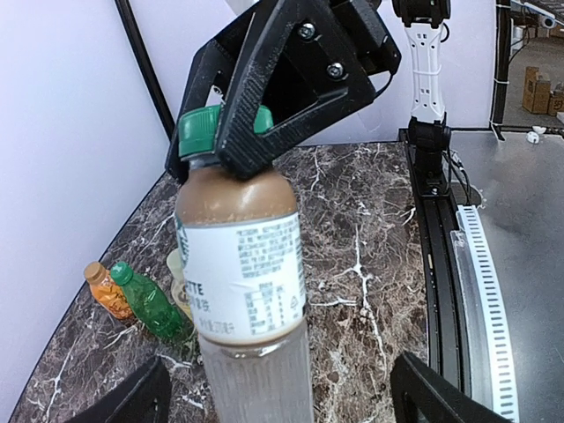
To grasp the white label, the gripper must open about 4.6 centimetres.
